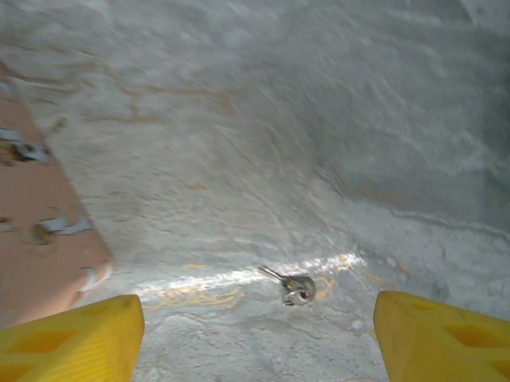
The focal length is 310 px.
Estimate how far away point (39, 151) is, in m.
0.17
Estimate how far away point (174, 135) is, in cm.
17.1
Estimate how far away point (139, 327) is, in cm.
9.3
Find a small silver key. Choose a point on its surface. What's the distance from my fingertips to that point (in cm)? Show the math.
Where the fingertips would meet: pixel (259, 308), depth ≈ 9.4 cm
Small silver key: pixel (293, 288), depth ≈ 17.5 cm
Forward = object depth - fingertip depth = 17.5 - 9.4 = 8.1 cm
Right of the fingertips ≈ 2.0 cm
Down from the fingertips ≈ 2.0 cm
Distance = √(forward² + right² + down²) = √(8.1² + 2.0² + 2.0²) = 8.6 cm
